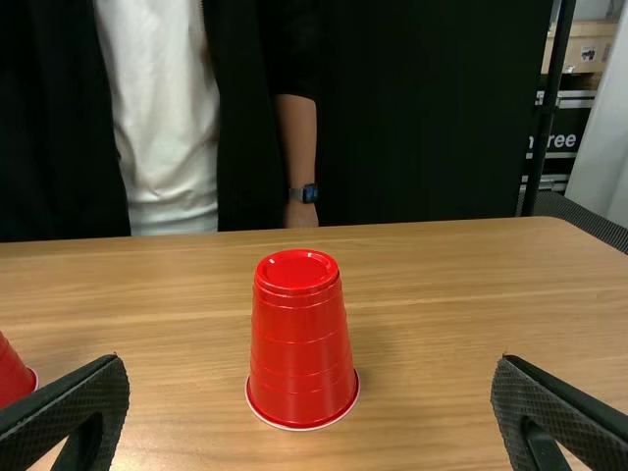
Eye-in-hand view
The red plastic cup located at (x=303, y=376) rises 4.5 in from the table.
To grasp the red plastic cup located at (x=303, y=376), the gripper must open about 3.0 in.
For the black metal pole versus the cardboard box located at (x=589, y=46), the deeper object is the cardboard box.
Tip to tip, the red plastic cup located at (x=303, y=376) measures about 5.4 in.
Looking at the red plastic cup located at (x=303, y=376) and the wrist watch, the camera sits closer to the red plastic cup.
